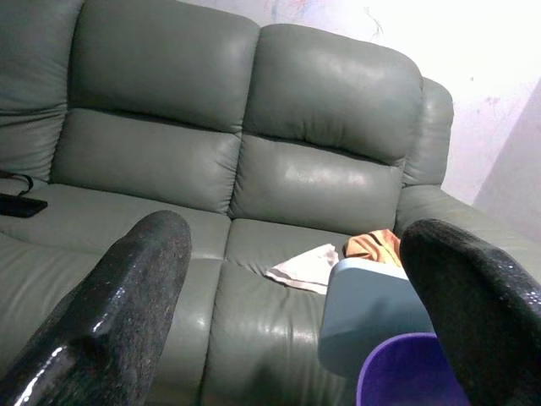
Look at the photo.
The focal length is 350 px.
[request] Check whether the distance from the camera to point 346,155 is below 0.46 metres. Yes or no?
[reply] no
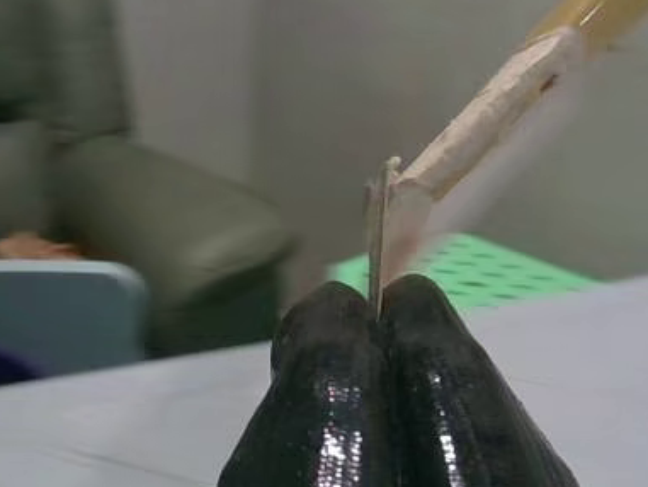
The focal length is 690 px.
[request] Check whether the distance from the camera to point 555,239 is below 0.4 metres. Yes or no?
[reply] no
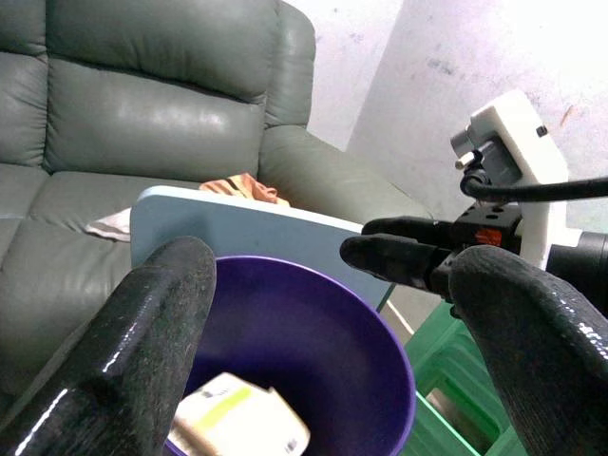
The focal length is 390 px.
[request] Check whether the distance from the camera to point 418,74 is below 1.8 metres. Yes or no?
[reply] yes
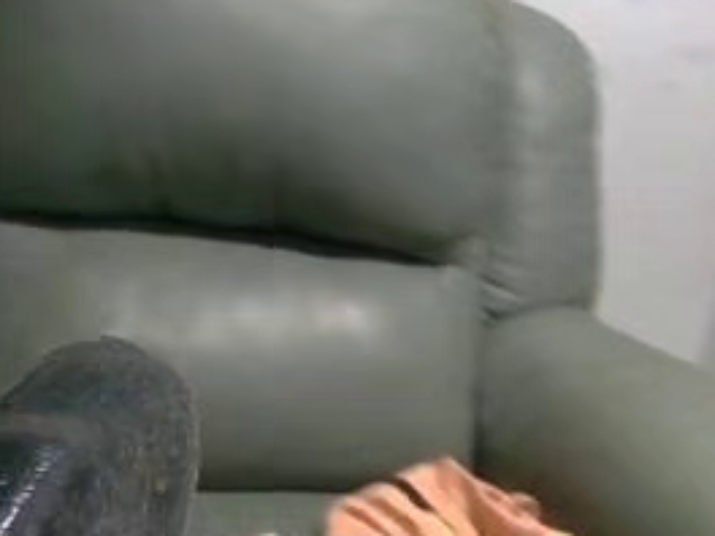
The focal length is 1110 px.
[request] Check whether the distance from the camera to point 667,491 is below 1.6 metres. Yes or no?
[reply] yes
